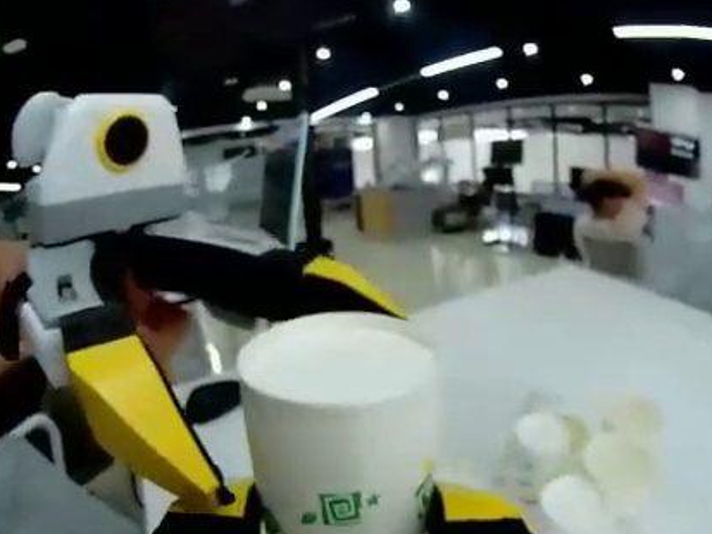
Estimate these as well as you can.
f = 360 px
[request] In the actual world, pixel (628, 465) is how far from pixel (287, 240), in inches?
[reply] That's roughly 21.7 inches.
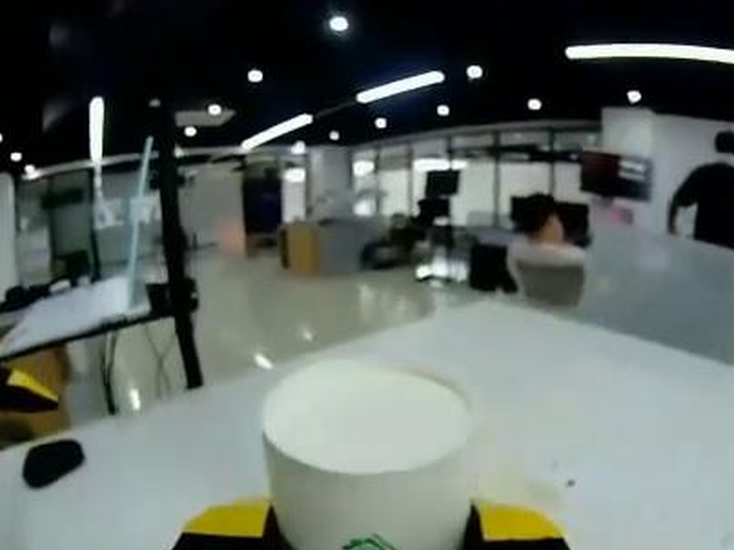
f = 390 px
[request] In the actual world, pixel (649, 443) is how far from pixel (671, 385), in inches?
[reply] That's roughly 9.1 inches.
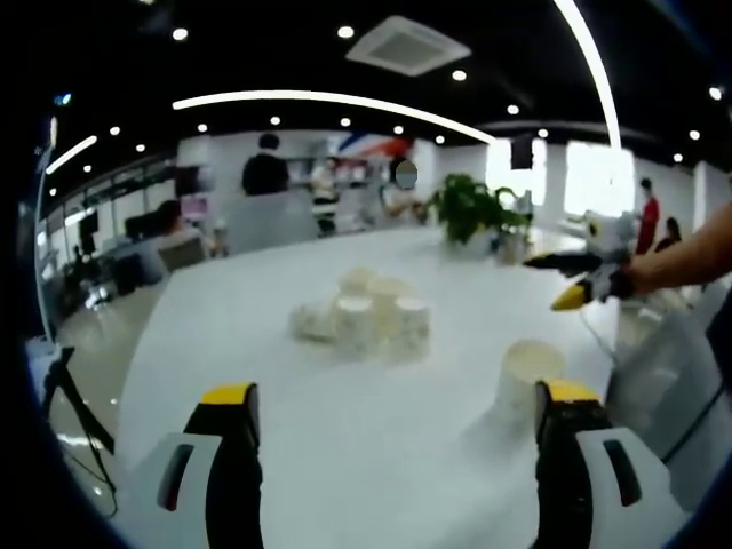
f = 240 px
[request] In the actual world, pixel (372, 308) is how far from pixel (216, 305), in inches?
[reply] That's roughly 16.8 inches.
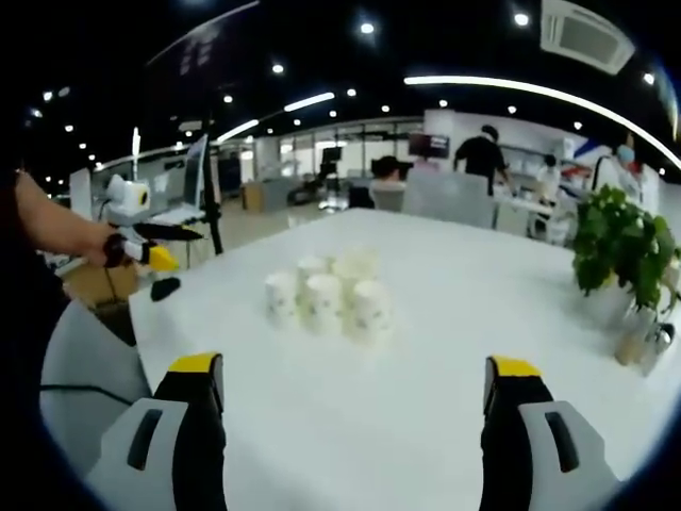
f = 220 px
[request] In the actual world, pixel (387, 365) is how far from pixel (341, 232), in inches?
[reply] That's roughly 24.8 inches.
